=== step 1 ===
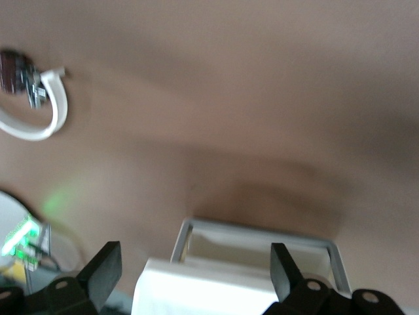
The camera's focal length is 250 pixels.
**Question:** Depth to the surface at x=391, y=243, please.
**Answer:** Roughly 0.439 m

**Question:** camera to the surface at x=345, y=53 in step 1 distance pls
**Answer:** Roughly 0.291 m

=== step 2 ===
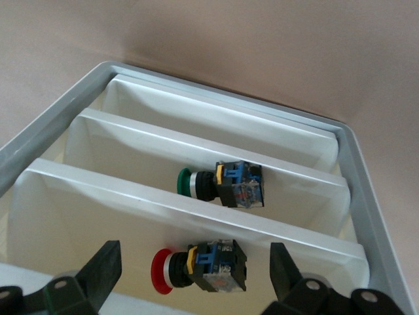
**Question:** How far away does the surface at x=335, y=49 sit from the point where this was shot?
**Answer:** Roughly 0.232 m

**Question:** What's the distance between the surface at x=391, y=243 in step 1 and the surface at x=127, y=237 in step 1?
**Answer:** Roughly 0.525 m

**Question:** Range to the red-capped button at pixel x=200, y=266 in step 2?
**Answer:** Roughly 0.204 m

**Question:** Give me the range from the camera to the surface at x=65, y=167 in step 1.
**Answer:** Roughly 0.486 m

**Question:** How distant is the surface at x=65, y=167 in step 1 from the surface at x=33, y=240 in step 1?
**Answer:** Roughly 0.279 m

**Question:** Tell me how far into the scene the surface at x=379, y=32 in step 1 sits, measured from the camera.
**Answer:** Roughly 0.274 m

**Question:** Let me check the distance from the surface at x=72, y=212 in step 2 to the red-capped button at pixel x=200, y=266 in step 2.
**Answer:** Roughly 0.114 m

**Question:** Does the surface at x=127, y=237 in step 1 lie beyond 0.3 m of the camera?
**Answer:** Yes

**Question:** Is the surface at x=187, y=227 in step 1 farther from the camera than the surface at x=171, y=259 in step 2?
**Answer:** Yes

